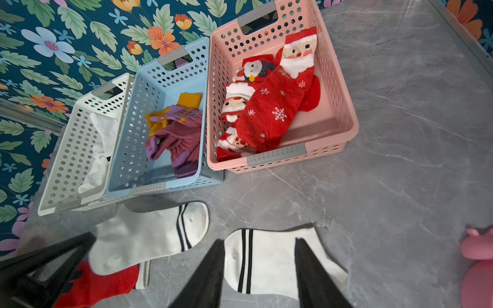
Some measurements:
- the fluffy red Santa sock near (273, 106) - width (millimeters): 73
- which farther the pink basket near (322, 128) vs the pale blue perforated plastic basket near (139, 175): pale blue perforated plastic basket
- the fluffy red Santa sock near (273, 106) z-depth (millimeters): 293
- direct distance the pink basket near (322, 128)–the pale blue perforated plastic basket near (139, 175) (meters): 0.387
